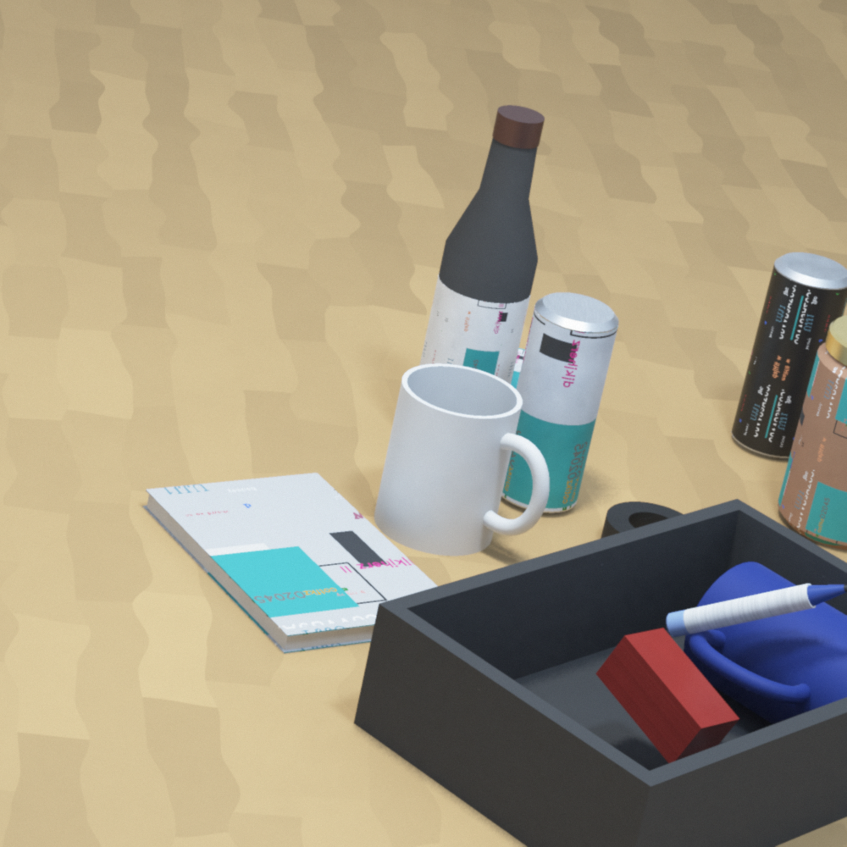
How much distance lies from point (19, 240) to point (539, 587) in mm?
624

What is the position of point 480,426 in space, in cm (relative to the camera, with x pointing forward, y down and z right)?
(190.2, 0.2, 3.4)

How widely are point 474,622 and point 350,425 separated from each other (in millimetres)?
350

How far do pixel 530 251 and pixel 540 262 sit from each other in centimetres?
39.6

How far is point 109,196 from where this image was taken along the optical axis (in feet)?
7.746

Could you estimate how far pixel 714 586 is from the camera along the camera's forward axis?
1.814 meters

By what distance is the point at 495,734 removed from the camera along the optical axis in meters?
1.658

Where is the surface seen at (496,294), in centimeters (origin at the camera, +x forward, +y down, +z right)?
(200.6, -8.1, 4.6)

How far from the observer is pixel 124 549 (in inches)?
73.46

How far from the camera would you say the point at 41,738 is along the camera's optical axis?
5.448 ft

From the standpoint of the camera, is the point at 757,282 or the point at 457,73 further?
the point at 457,73

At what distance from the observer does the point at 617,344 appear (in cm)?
228.9

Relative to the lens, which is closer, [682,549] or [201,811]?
[201,811]

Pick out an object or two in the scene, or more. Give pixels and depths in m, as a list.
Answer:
- can [561, 395]: 1.973 m
- mug [772, 650]: 1.779 m

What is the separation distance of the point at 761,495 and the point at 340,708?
458 millimetres

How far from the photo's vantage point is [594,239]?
2471 millimetres

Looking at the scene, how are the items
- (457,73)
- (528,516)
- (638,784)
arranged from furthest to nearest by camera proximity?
(457,73) > (528,516) > (638,784)

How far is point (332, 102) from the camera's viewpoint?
2641mm
